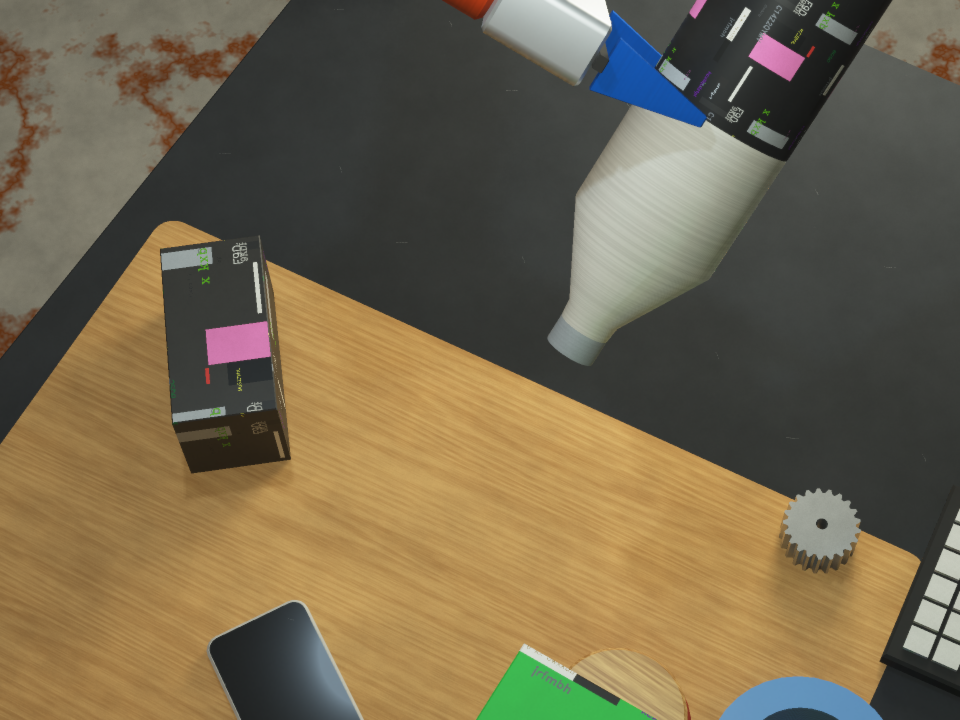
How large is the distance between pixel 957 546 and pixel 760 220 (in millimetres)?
280

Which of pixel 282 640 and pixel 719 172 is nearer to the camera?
pixel 719 172

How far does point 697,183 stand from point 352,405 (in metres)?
0.37

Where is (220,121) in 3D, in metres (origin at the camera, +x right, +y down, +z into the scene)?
(-0.192, -0.177, 1.379)

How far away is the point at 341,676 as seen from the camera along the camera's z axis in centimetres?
116.4

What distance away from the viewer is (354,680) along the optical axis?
117.0 centimetres

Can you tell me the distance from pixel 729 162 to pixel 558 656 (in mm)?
360

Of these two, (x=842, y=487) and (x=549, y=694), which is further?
(x=842, y=487)

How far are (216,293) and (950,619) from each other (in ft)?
1.68

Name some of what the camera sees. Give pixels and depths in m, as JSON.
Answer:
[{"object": "box", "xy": [223, 355], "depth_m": 1.198}]

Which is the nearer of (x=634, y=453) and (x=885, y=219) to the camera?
(x=634, y=453)

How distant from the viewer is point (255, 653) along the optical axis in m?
1.17

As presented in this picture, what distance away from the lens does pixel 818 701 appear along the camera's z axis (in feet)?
3.63

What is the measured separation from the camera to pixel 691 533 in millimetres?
1211

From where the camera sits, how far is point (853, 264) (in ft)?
4.28

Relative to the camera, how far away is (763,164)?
0.99 m

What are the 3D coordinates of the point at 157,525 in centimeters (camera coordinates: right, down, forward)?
(-21.2, 10.9, 122.4)

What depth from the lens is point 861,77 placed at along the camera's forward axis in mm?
1382
